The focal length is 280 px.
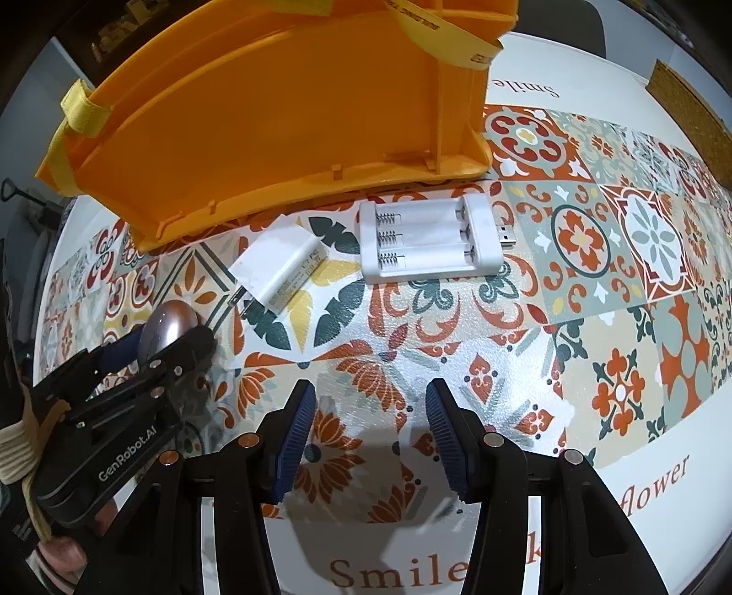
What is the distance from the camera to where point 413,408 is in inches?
5.29

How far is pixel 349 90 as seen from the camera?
100 mm

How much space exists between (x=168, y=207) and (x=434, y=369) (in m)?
0.215

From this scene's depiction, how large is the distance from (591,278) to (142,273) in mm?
349

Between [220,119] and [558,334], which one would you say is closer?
[220,119]

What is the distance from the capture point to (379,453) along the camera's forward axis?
5.14 inches

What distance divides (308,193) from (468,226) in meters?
0.097

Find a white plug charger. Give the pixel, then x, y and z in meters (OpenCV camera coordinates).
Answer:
(279, 268), at (-0.047, -0.024, 0.141)

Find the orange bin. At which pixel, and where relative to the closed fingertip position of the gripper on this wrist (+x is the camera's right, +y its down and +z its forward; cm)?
[275,110], offset (-4.8, -13.7, -2.4)

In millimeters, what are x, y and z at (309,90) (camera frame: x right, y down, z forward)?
(-28, -103, 97)

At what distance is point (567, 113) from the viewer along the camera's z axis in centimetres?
17.5

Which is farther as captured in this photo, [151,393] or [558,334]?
[558,334]

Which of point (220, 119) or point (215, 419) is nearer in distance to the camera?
point (220, 119)

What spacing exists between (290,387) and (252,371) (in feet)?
0.087

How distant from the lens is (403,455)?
12.9 centimetres

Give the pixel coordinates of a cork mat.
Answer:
(691,119)

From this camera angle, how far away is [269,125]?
115 mm

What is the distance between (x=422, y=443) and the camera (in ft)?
0.422

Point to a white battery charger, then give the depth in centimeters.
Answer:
(430, 238), 15.0 centimeters

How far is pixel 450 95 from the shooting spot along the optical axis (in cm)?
10.3

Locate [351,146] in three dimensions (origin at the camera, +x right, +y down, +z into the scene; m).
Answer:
(-0.011, -0.098, 0.142)
